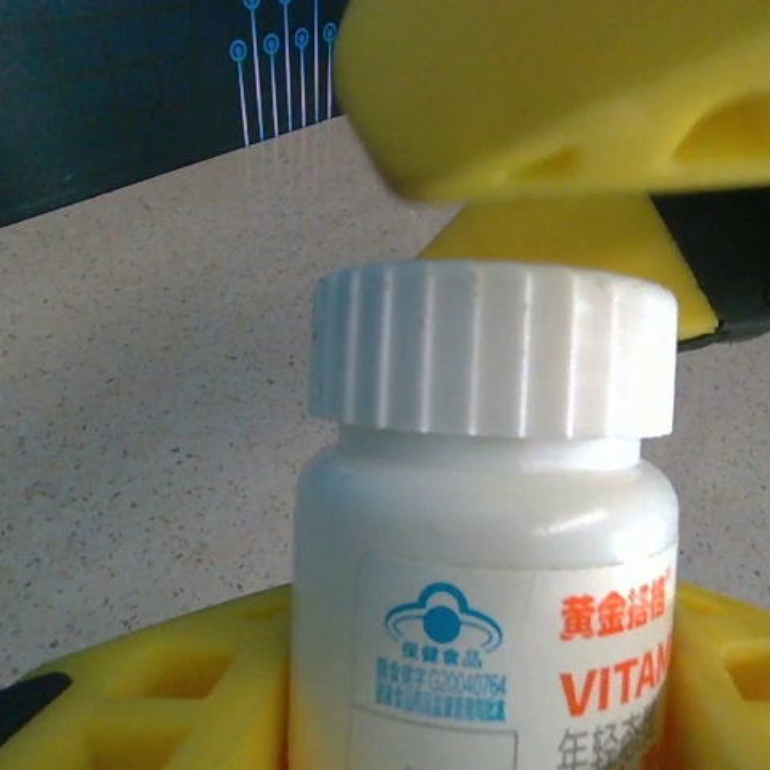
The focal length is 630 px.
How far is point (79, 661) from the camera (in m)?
0.07
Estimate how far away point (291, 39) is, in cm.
57.6
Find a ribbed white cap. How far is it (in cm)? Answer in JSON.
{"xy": [491, 361], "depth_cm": 5.2}
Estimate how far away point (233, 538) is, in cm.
31.5
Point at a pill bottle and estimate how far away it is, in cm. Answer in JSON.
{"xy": [486, 546], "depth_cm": 5.1}
